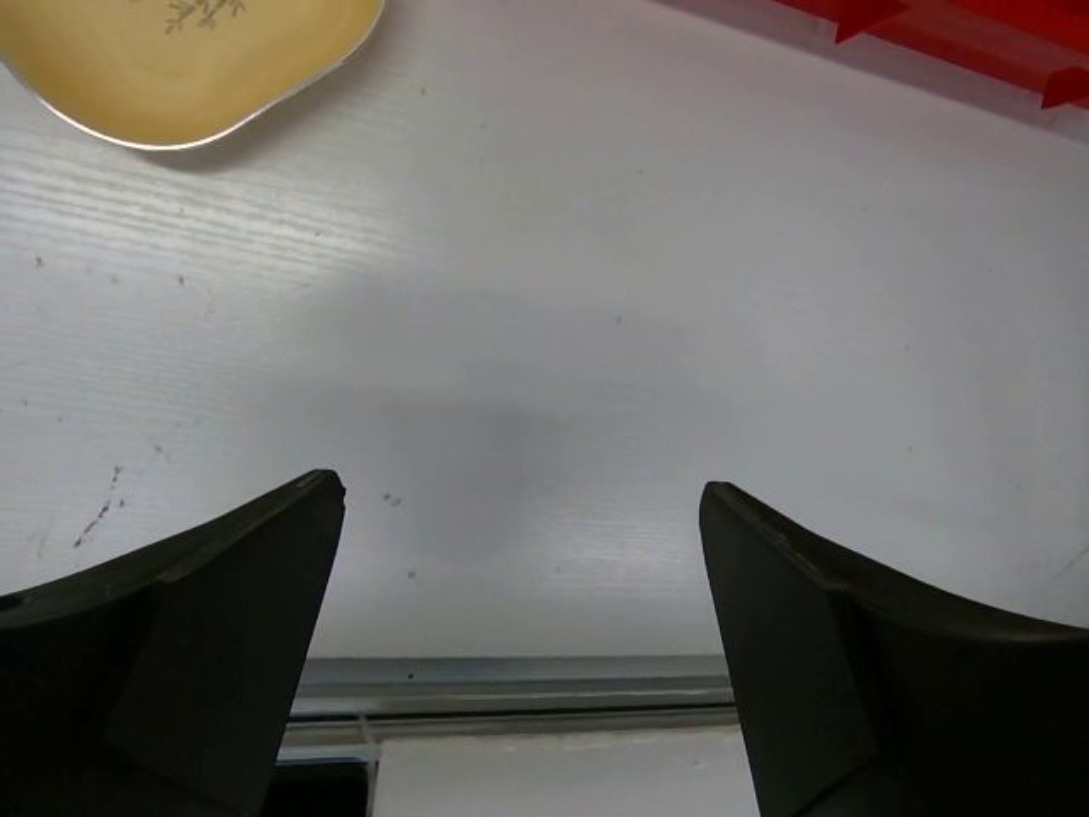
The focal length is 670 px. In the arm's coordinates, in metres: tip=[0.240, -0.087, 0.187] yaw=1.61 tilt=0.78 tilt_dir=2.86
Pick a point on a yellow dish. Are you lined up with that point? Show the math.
Yellow dish: pixel (189, 58)
Where the gripper would land if it went straight down: (420, 395)
Error right in the picture ~ -0.090 m
Error up in the picture ~ 0.139 m
Picture right, in the arm's axes = (cos(yaw), sin(yaw)) = (cos(1.61), sin(1.61)) = (-0.039, 0.999)
Picture up, in the arm's axes = (-sin(yaw), cos(yaw)) = (-0.999, -0.039)
Move = error right * picture right + error up * picture up = -0.090 * (-0.039, 0.999) + 0.139 * (-0.999, -0.039) = (-0.135, -0.095) m
New position = tip + move = (0.240, -0.087) + (-0.135, -0.095) = (0.105, -0.182) m
Length of the move = sqrt((-0.135)**2 + (-0.095)**2) = 0.165 m
Lined up (within 0.02 m)? 0.165 >= 0.02, so no
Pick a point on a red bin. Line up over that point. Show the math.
Red bin: pixel (955, 29)
Where the gripper would land if it went straight down: (420, 395)
Error right in the picture ~ 0.253 m
Error up in the picture ~ 0.176 m
Picture right, in the arm's axes = (cos(yaw), sin(yaw)) = (cos(1.61), sin(1.61)) = (-0.039, 0.999)
Picture up, in the arm's axes = (-sin(yaw), cos(yaw)) = (-0.999, -0.039)
Move = error right * picture right + error up * picture up = 0.253 * (-0.039, 0.999) + 0.176 * (-0.999, -0.039) = (-0.186, 0.246) m
New position = tip + move = (0.240, -0.087) + (-0.186, 0.246) = (0.054, 0.159) m
Length of the move = sqrt((-0.186)**2 + 0.246**2) = 0.308 m
Already lined up (within 0.02 m)? 0.308 >= 0.02, so no
